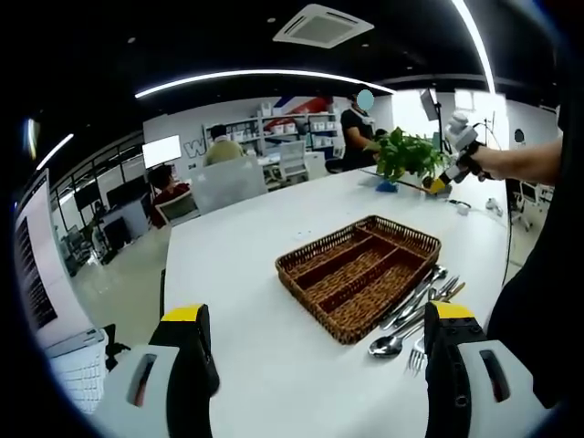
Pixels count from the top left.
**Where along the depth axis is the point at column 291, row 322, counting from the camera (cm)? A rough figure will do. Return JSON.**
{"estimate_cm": 33}

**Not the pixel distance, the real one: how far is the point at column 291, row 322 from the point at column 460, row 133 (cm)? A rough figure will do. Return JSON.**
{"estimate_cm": 51}

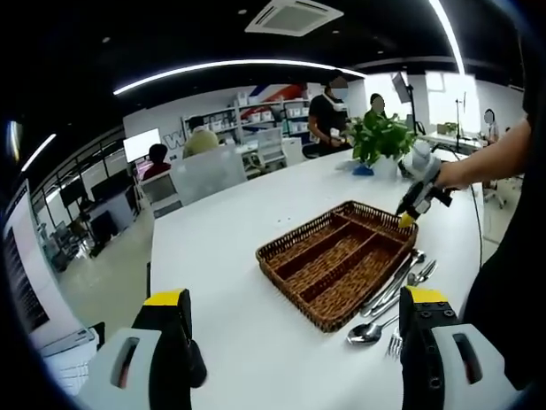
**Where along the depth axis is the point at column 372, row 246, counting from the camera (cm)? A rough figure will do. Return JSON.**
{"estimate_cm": 39}

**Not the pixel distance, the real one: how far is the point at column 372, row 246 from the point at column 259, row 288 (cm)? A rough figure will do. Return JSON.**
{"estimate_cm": 28}

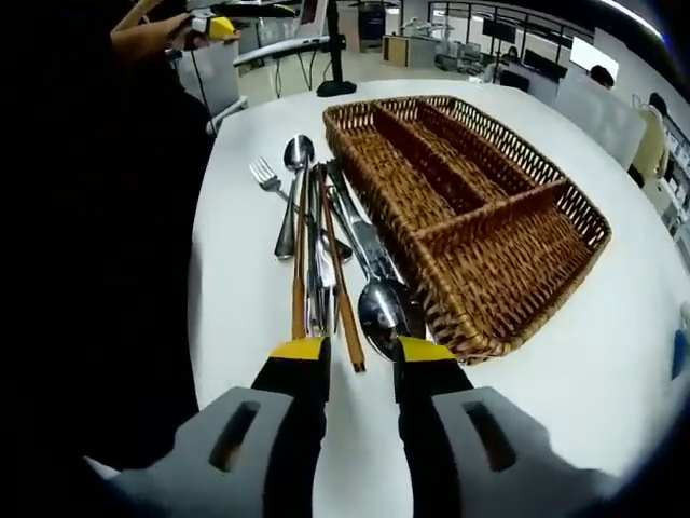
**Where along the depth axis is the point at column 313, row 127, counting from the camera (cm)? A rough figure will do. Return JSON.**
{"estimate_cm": 36}

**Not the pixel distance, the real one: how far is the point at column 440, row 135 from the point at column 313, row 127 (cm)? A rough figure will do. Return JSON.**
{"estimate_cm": 22}

